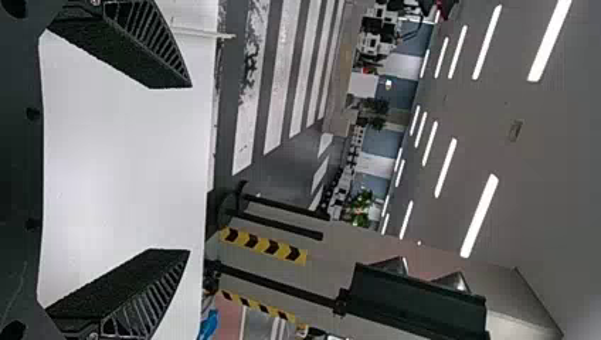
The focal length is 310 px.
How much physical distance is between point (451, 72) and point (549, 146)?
5673 millimetres

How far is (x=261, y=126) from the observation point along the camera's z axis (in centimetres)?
310.8

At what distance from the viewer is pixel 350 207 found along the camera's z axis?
10801mm

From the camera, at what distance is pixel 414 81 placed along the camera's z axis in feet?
46.370

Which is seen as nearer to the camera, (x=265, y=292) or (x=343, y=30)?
(x=265, y=292)

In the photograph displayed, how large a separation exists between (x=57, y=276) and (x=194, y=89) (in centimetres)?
36.1

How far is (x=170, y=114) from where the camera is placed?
0.529 meters

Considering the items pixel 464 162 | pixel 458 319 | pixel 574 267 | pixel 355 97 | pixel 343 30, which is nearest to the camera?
pixel 458 319

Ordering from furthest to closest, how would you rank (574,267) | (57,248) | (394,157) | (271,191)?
(394,157)
(271,191)
(574,267)
(57,248)

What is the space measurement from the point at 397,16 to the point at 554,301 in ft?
28.394

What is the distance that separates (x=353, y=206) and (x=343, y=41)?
598.0cm

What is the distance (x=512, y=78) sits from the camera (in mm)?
4023

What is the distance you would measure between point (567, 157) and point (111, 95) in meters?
3.293

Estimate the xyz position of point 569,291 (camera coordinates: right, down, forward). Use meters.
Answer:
(1.941, 0.889, 2.205)

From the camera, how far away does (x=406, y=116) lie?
14555 millimetres

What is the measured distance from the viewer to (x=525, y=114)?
347.0 cm

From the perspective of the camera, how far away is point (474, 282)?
8.466ft

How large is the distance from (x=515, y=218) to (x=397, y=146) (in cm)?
1228.9

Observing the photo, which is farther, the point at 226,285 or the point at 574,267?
the point at 226,285

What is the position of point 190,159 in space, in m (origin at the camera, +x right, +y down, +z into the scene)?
(-0.223, -0.019, 0.622)

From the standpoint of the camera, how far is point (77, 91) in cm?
35.8

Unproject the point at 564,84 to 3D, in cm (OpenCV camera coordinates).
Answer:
(246.2, -78.7, 283.8)

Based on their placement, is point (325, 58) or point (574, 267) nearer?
point (574, 267)
